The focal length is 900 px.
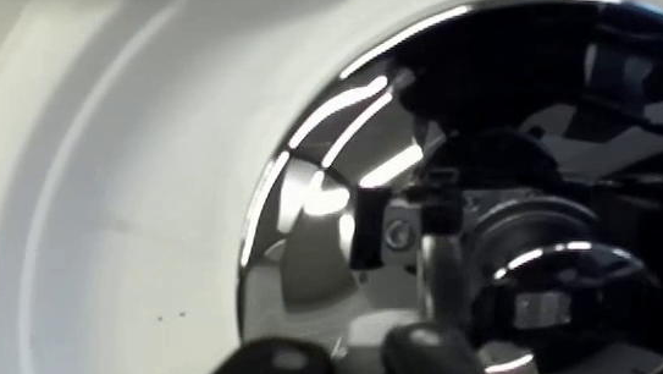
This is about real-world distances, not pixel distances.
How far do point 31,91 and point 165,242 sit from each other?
4.4cm

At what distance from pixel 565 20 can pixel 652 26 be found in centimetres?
1.7

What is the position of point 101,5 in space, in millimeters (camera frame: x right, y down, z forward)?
(-42, -33, 169)

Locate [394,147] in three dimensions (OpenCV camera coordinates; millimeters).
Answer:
(13, -8, 184)

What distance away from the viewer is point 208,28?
0.587 ft

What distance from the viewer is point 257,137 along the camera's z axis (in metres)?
0.192

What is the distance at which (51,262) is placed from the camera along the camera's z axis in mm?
191

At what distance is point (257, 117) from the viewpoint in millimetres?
191

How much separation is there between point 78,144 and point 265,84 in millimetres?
39

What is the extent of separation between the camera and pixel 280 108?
190mm

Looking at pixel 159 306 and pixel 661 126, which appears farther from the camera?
pixel 159 306

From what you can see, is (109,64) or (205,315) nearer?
(109,64)

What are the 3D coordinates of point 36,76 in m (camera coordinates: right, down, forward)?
(-0.055, -0.021, 0.174)

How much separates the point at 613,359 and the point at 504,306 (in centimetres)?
2.9

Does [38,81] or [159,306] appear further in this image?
[159,306]

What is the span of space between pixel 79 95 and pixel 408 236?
70 millimetres

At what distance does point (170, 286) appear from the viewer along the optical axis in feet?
0.664

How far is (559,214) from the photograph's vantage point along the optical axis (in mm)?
173

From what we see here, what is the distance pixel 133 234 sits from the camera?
0.647 ft

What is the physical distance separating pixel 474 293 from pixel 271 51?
6.5 cm

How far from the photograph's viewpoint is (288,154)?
188 millimetres
